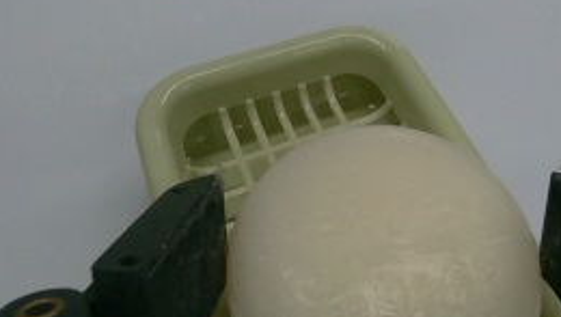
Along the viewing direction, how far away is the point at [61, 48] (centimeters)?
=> 19.3 cm
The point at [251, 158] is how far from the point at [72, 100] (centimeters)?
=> 7.7 cm
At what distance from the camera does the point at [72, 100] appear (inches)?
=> 7.1 in
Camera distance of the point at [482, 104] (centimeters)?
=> 17.0 cm
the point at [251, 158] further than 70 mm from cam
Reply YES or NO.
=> YES
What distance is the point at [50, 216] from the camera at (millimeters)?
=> 156 mm
